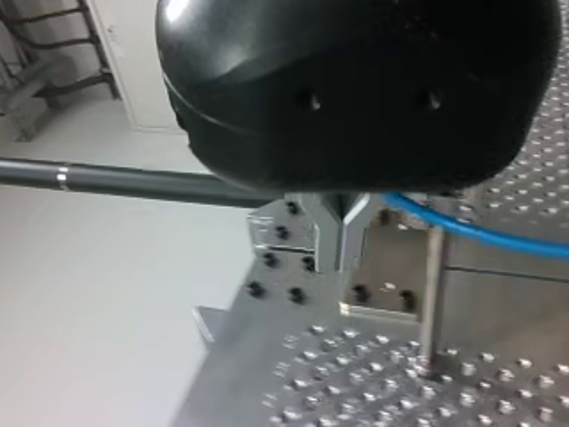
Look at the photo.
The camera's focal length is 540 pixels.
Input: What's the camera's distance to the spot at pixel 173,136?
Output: 194.2 centimetres
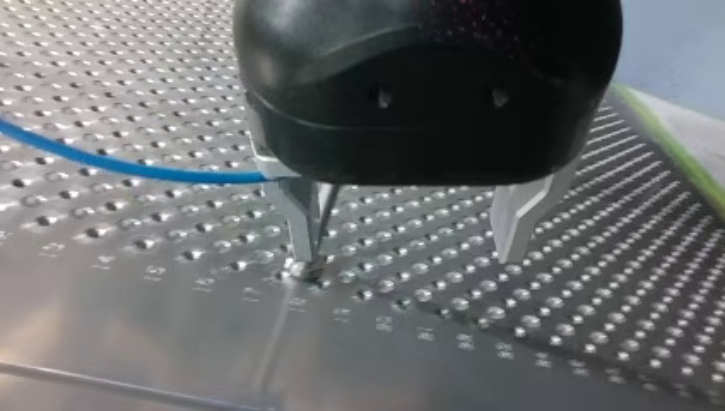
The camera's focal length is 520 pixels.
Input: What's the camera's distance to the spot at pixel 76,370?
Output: 17.2 centimetres
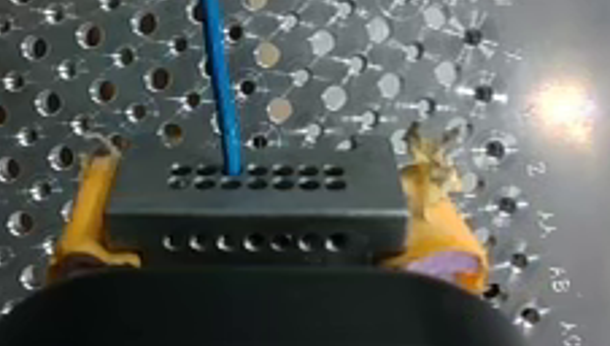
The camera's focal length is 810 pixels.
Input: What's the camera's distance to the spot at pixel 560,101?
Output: 28.6 centimetres
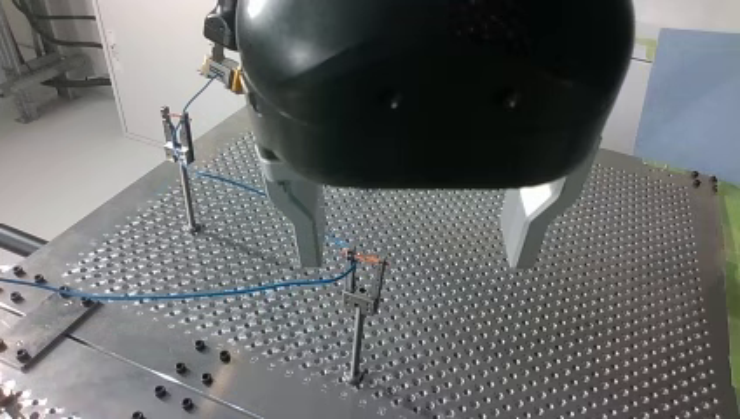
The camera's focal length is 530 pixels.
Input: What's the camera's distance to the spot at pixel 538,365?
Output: 56.9 centimetres
